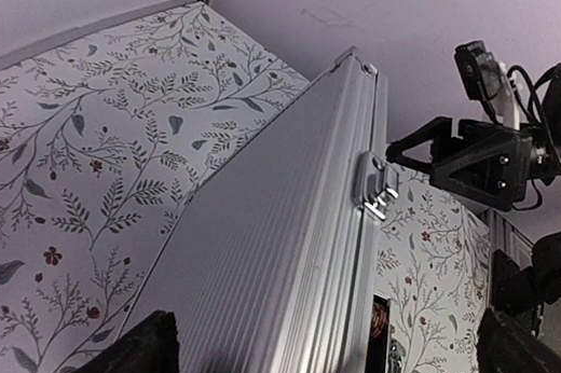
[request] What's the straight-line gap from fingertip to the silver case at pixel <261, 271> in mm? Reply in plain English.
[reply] Distance is 28 millimetres.
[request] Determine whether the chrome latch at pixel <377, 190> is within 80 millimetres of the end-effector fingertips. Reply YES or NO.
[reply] YES.
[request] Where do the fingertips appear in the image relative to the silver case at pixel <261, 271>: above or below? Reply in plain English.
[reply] In the image, the fingertips are below the silver case at pixel <261, 271>.
